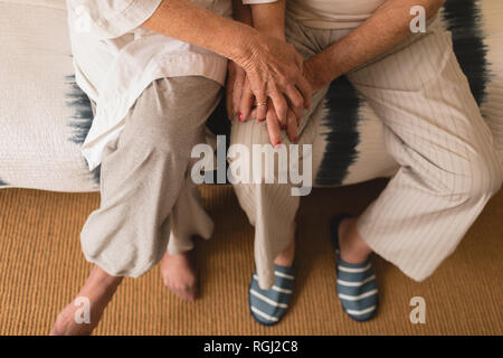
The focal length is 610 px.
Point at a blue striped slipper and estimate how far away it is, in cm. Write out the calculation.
Location: (354, 282)
Endpoints: (334, 217), (367, 320)
Size in pixels = √((367 − 334)² + (320 − 217)²) = 108 px
True size ≈ 24.0 cm
Distance from the camera = focal length × true size / size in pixels = 610 × 24.0 / 108 = 135.6 cm
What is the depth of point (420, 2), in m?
1.071
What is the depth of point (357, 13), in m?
1.132
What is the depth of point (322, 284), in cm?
138.7
